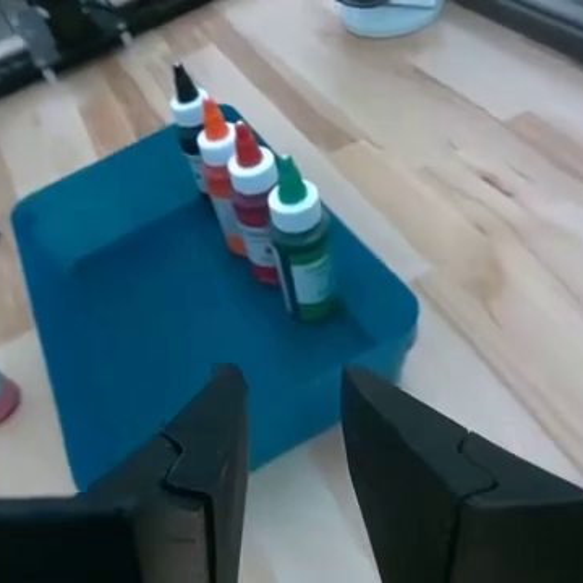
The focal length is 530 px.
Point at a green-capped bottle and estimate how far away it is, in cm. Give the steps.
Location: (298, 212)
Edges: (272, 242), (327, 237)
Span in pixels = sqrt((327 - 272)^2 + (242 - 237)^2) = 55 px
Physical span: about 3.0 cm
Distance = focal length * physical span / span in pixels = 530 * 3.0 / 55 = 28.9 cm
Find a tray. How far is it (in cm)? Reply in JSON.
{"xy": [151, 305], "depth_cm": 39.2}
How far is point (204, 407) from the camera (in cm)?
8.6
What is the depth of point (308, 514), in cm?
27.8
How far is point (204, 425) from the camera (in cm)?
7.8
